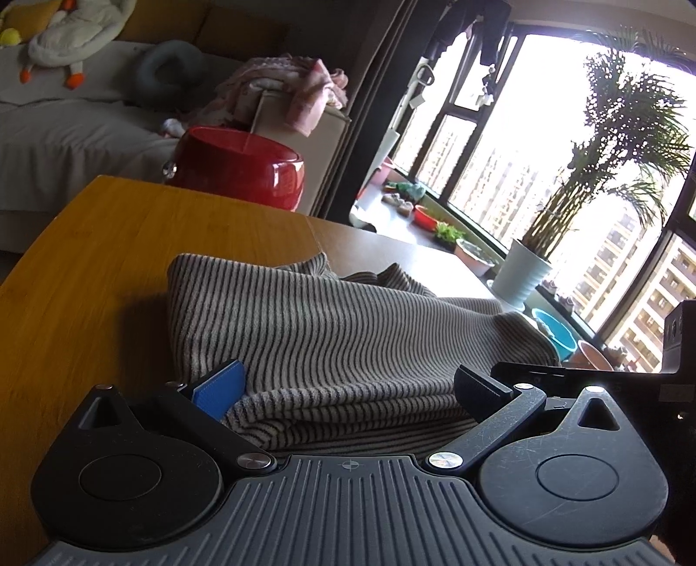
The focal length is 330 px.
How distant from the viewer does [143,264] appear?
0.206 m

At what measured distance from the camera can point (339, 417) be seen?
0.151 metres

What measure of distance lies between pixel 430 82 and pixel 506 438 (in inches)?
79.69

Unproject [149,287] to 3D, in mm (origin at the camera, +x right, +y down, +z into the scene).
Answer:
(-136, 0, 192)

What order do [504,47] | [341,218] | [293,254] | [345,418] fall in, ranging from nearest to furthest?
[345,418] < [293,254] < [341,218] < [504,47]

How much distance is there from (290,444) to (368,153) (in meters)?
1.446

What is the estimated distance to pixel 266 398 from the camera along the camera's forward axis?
140mm

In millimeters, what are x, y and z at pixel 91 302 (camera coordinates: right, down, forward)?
(-162, 10, 157)

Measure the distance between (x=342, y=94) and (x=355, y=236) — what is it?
0.690m

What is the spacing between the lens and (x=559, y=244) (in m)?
1.683

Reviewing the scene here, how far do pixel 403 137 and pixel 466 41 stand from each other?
153.4 cm

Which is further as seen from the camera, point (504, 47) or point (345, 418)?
point (504, 47)

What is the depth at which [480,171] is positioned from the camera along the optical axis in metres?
2.682

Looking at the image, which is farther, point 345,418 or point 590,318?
point 590,318

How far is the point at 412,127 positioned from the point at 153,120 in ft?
11.384

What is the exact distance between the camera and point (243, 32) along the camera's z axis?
3.543 ft

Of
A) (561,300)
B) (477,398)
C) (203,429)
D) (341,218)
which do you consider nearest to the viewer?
(203,429)

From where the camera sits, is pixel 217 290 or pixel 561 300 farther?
pixel 561 300

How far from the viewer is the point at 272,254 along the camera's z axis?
29.6 cm

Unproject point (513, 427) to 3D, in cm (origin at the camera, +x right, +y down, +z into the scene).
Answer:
(4.3, 3.7, 7.2)

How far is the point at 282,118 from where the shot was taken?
0.706 meters

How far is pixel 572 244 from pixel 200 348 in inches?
91.09

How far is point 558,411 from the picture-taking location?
0.261ft
